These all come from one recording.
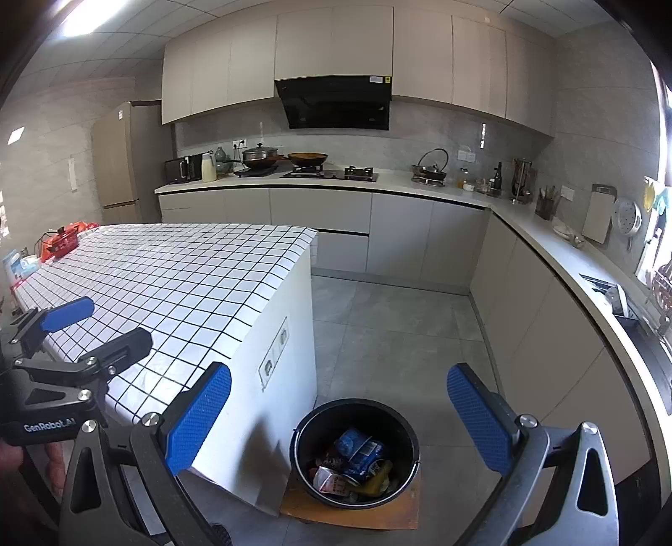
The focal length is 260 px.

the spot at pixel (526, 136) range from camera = 5 ft.
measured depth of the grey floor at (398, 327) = 5 ft.
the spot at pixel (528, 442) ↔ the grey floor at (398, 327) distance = 5 ft.
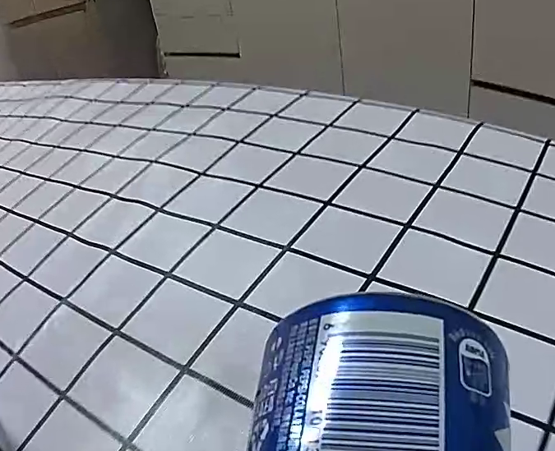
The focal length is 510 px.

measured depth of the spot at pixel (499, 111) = 4 ft.
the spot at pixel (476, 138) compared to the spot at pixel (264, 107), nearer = The spot at pixel (476, 138).
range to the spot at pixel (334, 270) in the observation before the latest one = 7 ft.
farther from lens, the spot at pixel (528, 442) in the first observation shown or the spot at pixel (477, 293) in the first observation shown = The spot at pixel (477, 293) in the first observation shown.
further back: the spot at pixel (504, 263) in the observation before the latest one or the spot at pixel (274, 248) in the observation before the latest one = The spot at pixel (504, 263) in the observation before the latest one.
